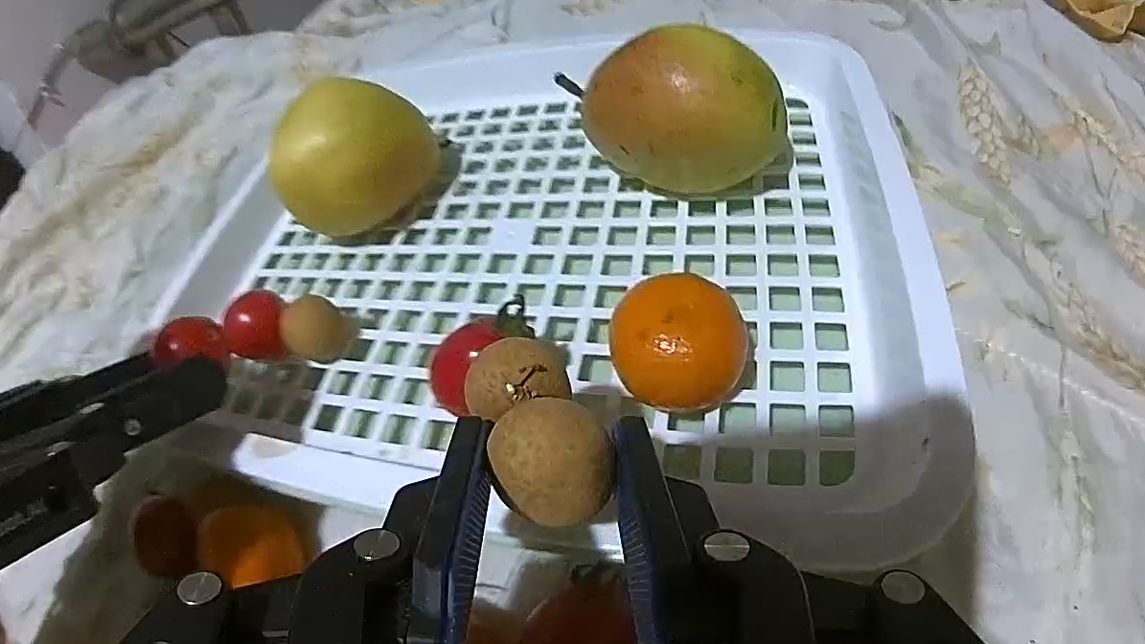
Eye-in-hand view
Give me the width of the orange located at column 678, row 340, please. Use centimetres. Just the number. 4.1
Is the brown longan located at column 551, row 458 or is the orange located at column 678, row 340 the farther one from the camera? orange
